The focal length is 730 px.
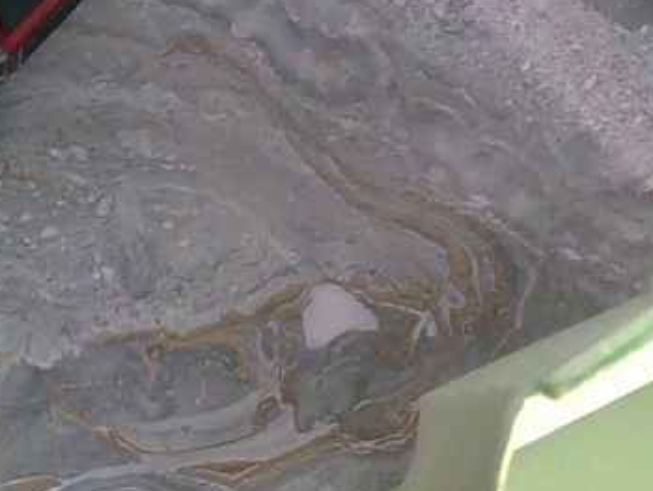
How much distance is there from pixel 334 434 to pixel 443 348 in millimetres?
41

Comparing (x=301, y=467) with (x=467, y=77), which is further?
(x=467, y=77)

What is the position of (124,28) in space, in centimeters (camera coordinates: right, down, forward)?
(-5.9, -6.4, 22.5)

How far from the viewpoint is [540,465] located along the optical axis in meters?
0.206

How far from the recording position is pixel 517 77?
23.4 centimetres

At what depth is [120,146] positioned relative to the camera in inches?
8.62

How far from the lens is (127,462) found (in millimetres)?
205

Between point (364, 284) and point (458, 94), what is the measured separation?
0.068 meters

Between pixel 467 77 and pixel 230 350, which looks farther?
pixel 467 77

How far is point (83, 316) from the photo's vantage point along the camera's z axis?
0.210 metres

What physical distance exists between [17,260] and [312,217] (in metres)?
0.082

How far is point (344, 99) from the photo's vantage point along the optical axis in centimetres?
22.8

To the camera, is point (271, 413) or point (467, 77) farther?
point (467, 77)

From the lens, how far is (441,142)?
0.749ft

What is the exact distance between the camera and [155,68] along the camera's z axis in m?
0.224

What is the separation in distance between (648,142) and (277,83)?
0.404 feet

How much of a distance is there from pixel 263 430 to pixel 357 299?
46 mm

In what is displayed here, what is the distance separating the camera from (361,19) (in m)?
0.232

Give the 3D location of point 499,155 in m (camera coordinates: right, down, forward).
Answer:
(0.055, -0.028, 0.229)

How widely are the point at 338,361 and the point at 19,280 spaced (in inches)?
3.56

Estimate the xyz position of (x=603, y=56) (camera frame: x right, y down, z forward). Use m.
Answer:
(0.093, -0.064, 0.238)
